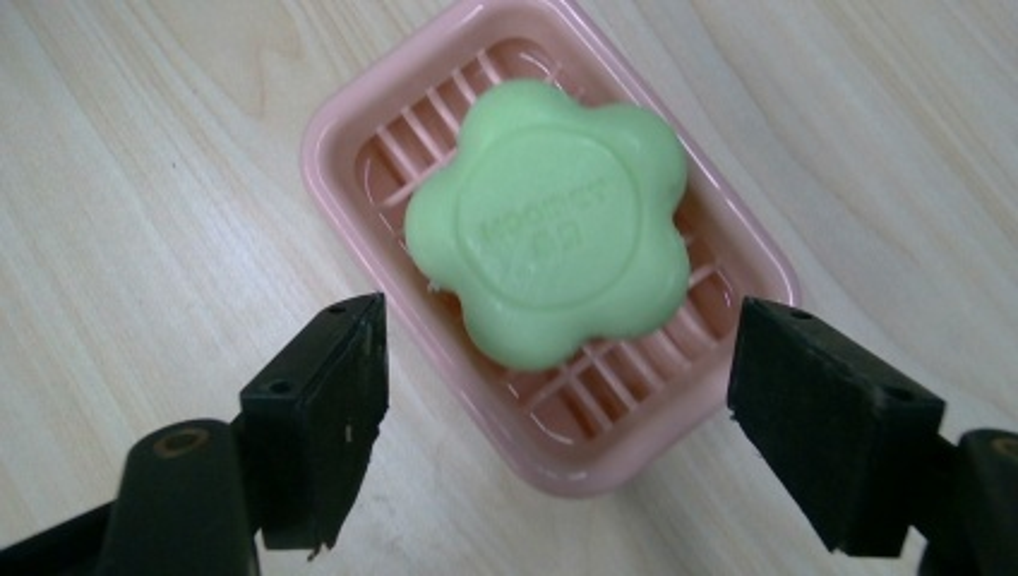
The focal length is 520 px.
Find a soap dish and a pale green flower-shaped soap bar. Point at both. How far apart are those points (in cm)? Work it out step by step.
Soap dish: at (577, 421), depth ~ 14.1 cm
Pale green flower-shaped soap bar: at (541, 234), depth ~ 10.9 cm
Gap in the image plane ~ 4.9 cm
Depth gap = 14.1 - 10.9 = 3.2 cm
Total distance = sqrt(gap in the image plane**2 + depth gap**2) = sqrt(4.9**2 + 3.2**2) = 5.9 cm
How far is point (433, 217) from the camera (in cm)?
11.3
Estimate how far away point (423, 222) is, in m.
0.114
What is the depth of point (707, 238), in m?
0.138
